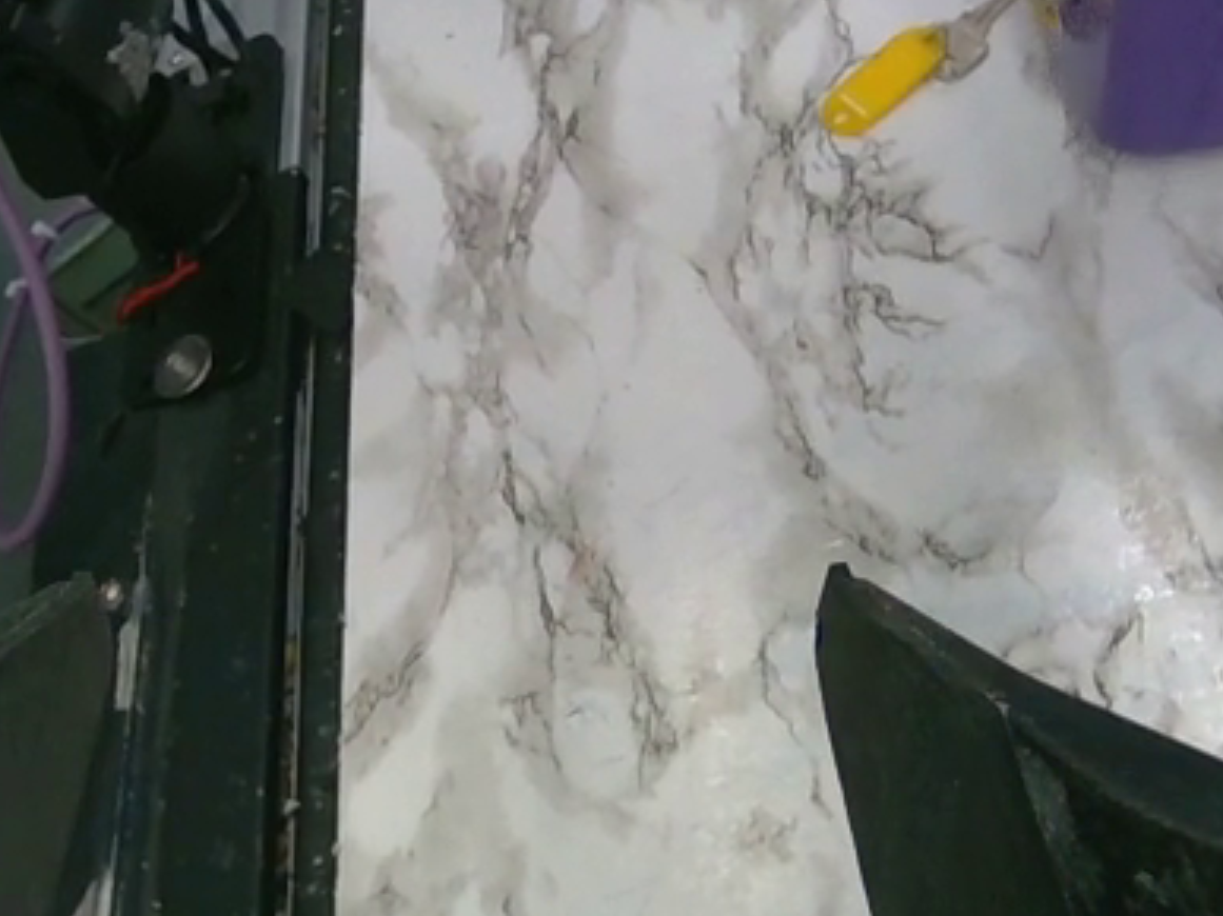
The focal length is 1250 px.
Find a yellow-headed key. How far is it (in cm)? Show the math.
Position in the image: (905, 61)
Opposite edges: (829, 125), (944, 31)
Size in pixels = √((944 − 829)² + (125 − 31)²) = 149 px
Actual size ≈ 5.0 cm
Depth = focal length × actual size / size in pixels = 1250 × 5.0 / 149 = 41.9 cm
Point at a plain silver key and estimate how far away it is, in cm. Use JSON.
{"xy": [968, 30], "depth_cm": 42.5}
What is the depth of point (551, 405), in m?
0.439
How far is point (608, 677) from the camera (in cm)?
38.4
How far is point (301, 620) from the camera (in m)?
0.451
